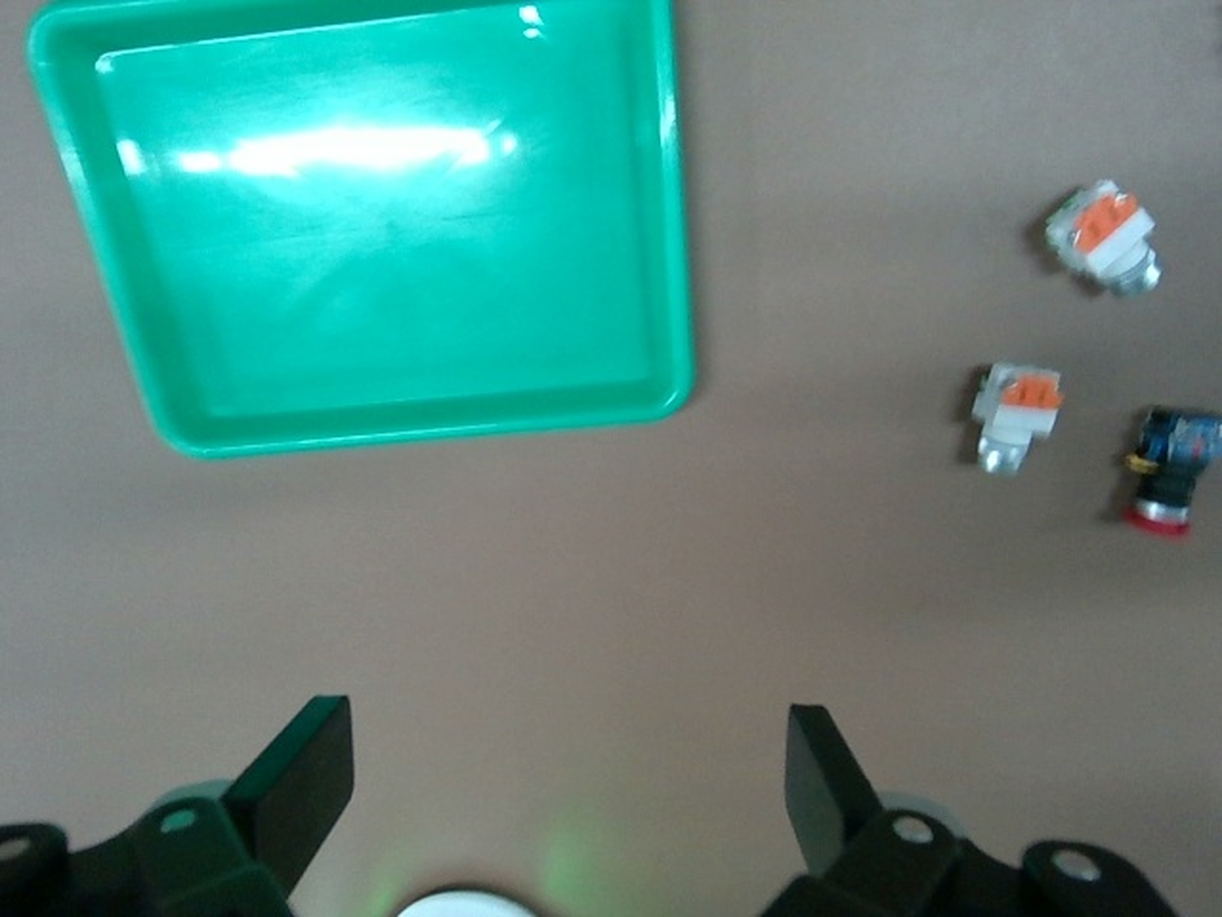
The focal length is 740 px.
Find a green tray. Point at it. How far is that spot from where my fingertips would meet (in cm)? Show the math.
Where the fingertips would meet: at (570, 746), depth ≈ 16.4 cm
Green tray: at (384, 220), depth ≈ 43.3 cm
Ahead = object depth - fingertip depth = 43.3 - 16.4 = 26.9 cm
Right of the fingertips ≈ -12.6 cm
Down from the fingertips ≈ -20.7 cm
Straight-line distance = √(ahead² + right² + down²) = √(26.9² + (-12.6)² + (-20.7)²) = 36.2 cm
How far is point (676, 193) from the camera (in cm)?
40.2
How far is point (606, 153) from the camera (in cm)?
41.7
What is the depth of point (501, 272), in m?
0.44
